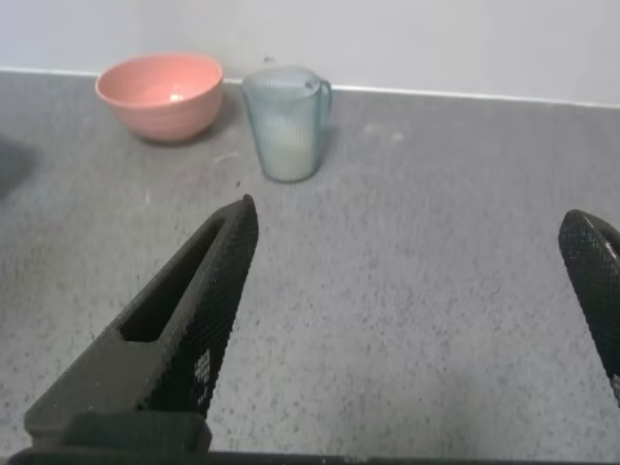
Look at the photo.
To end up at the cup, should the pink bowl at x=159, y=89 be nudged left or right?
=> right
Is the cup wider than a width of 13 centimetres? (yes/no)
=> no
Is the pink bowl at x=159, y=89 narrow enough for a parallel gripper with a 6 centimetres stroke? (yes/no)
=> no
